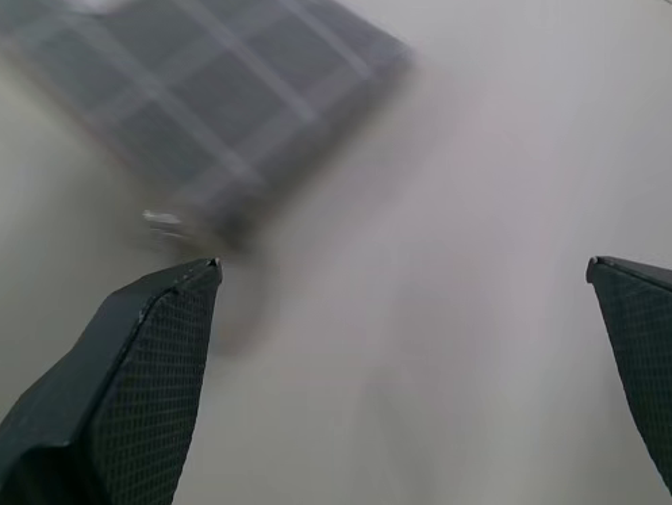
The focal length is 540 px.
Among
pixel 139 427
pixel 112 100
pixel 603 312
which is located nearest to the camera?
pixel 139 427

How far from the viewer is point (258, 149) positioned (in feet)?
0.651

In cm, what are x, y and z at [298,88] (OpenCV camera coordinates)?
(-1.5, -6.6, 21.5)

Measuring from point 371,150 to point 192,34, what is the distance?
0.089m

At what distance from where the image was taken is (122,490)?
6.3 centimetres

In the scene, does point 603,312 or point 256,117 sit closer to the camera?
point 603,312

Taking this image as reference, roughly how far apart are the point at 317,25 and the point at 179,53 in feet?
0.201

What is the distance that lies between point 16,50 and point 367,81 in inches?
5.38

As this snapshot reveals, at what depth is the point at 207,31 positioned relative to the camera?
220 mm

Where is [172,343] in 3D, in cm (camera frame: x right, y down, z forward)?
(-2.3, 1.3, 7.8)

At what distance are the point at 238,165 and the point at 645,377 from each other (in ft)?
0.489

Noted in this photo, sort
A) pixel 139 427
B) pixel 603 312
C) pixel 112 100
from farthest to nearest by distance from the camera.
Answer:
pixel 112 100 → pixel 603 312 → pixel 139 427

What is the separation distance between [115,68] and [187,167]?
0.178ft

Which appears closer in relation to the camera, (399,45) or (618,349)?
(618,349)

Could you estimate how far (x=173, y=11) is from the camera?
0.729ft

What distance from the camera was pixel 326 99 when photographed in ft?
0.705

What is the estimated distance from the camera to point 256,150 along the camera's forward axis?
0.649 ft

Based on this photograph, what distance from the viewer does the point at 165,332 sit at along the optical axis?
7.5cm

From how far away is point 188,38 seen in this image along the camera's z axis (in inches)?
8.55

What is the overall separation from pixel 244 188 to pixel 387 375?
0.266 ft

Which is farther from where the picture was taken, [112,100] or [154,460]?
[112,100]

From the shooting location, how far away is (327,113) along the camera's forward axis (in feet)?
0.696

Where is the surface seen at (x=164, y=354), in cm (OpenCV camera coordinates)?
(-2.3, 1.4, 7.5)
